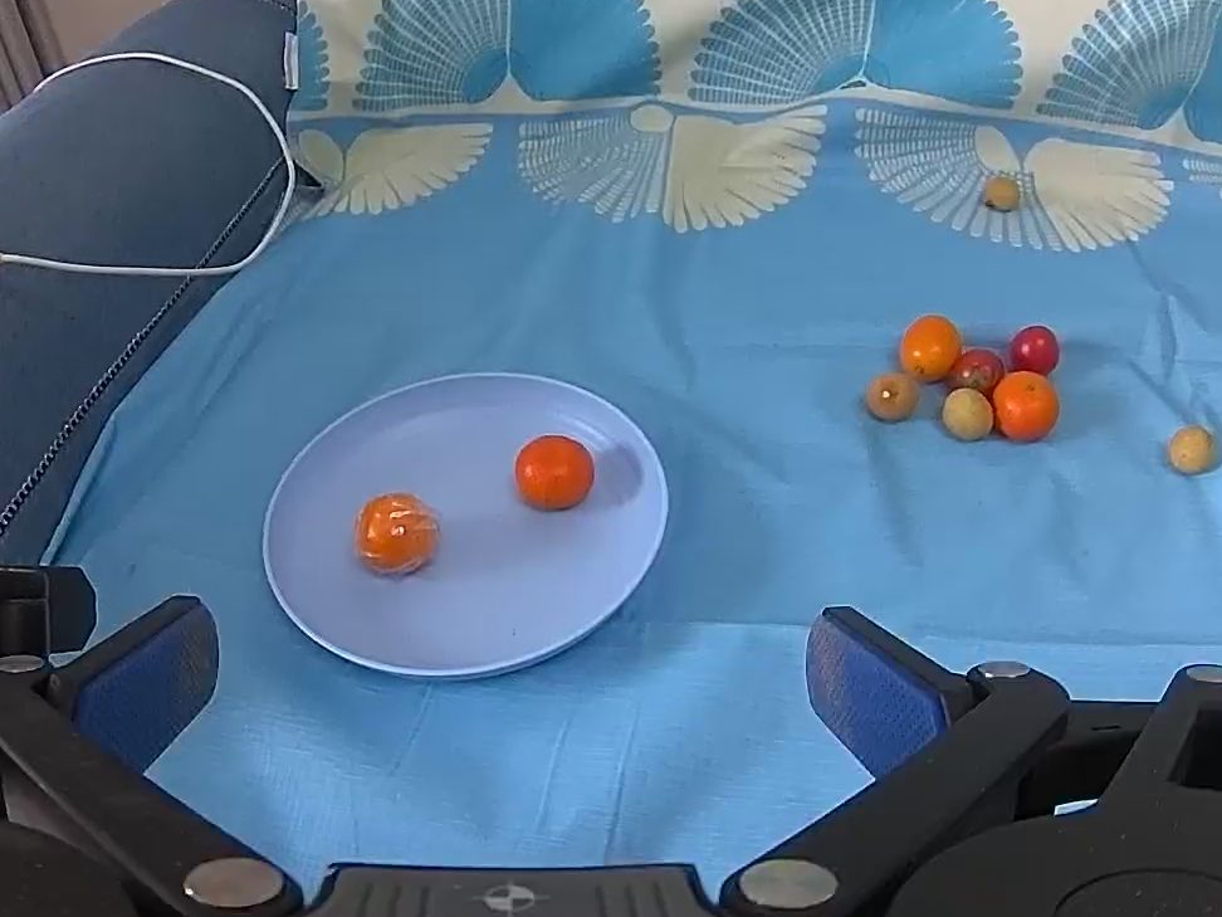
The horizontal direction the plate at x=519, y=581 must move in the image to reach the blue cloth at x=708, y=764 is right.
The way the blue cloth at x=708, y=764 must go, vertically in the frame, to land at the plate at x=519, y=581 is up.
